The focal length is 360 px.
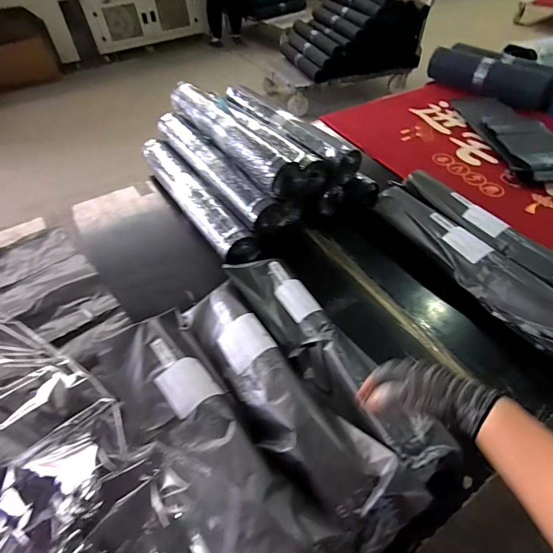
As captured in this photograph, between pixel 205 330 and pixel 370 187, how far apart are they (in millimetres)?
591

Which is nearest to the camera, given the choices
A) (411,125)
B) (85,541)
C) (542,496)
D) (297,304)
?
(542,496)

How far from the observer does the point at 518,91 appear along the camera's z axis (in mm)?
1289

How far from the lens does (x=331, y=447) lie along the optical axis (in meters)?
0.558

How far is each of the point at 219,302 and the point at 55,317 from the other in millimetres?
379

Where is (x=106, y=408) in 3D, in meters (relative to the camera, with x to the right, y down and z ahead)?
(-0.276, 0.216, 0.588)

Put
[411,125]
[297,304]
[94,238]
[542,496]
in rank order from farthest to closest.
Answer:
[411,125] → [94,238] → [297,304] → [542,496]

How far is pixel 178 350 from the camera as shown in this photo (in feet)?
2.302

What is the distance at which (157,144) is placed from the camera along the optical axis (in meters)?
1.100

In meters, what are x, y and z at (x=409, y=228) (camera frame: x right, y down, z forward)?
(0.344, -0.122, 0.913)

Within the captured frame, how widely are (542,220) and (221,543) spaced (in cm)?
107.9

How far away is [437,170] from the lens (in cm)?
114.6

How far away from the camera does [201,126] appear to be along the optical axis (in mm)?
1045

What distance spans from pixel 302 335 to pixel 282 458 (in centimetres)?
24.1

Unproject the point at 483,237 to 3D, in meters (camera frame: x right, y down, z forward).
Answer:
(0.503, -0.094, 0.853)

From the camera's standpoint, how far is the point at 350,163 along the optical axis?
95.3 centimetres

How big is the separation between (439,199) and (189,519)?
892mm

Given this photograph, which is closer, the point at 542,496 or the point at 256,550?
the point at 542,496

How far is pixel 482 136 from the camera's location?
47.26 inches

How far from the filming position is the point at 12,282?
0.899m

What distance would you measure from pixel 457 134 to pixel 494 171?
22.8 centimetres

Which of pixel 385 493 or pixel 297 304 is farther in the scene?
pixel 297 304

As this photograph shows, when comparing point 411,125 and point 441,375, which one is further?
point 411,125
